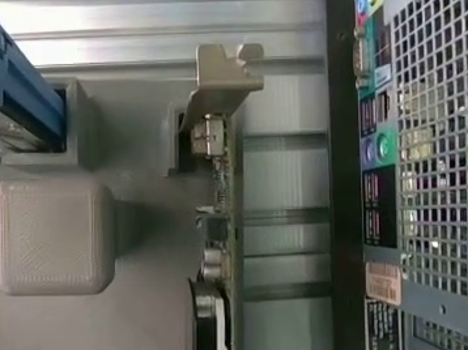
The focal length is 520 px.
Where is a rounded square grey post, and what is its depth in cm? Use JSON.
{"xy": [52, 238], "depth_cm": 12.5}
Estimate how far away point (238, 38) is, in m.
0.27
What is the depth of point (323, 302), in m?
0.28
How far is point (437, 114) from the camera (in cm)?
18.4
